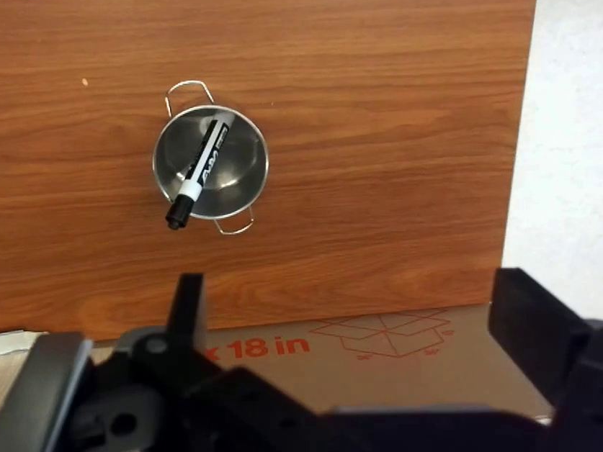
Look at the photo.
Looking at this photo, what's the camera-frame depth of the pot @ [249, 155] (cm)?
46.0
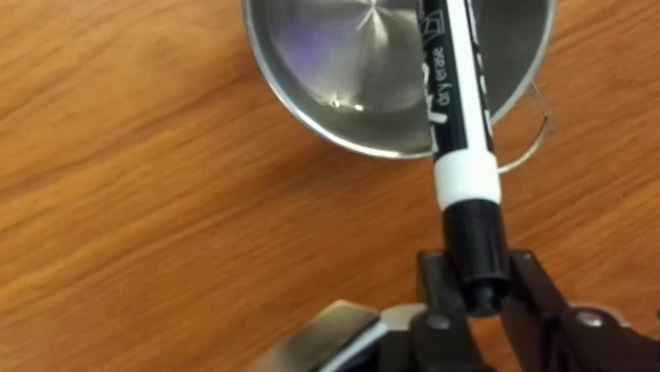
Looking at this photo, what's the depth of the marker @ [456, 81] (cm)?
16.7
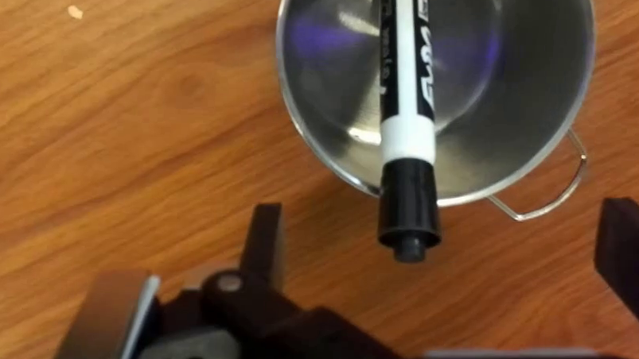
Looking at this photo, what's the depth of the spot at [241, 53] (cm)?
22.6
